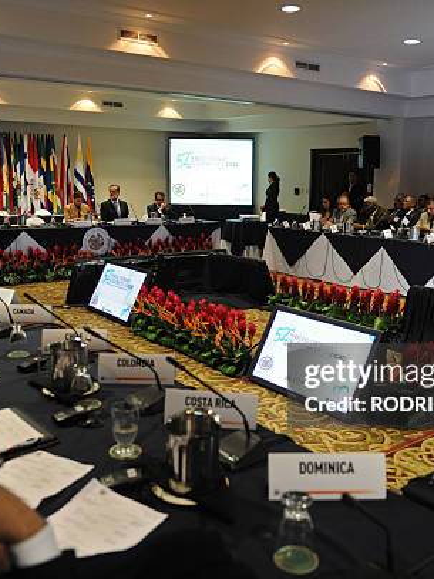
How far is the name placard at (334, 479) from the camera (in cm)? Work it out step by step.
Endpoints: (266, 476), (386, 475)
Real span ≈ 28.9 cm
Apparent span = √((386 − 266)² + (476 − 475)²) = 120 px
Focal length ≈ 590 px
Depth = focal length × real span / apparent span = 590 × 28.9 / 120 = 142.1 cm
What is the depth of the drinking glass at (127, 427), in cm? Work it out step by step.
Endpoints: (125, 400), (125, 461)
Real span ≈ 16.9 cm
Apparent span = 461 − 400 = 61 px
Depth = focal length × real span / apparent span = 590 × 16.9 / 61 = 163.5 cm
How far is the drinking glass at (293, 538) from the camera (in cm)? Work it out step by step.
Endpoints: (287, 491), (298, 575)
Real span ≈ 18.0 cm
Apparent span = √((298 − 287)² + (575 − 491)²) = 85 px
Depth = focal length × real span / apparent span = 590 × 18.0 / 85 = 124.9 cm
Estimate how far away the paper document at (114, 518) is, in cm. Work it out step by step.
Endpoints: (47, 519), (167, 515)
Real span ≈ 27.1 cm
Apparent span = √((167 − 47)² + (519 − 515)²) = 120 px
Depth = focal length × real span / apparent span = 590 × 27.1 / 120 = 133.2 cm
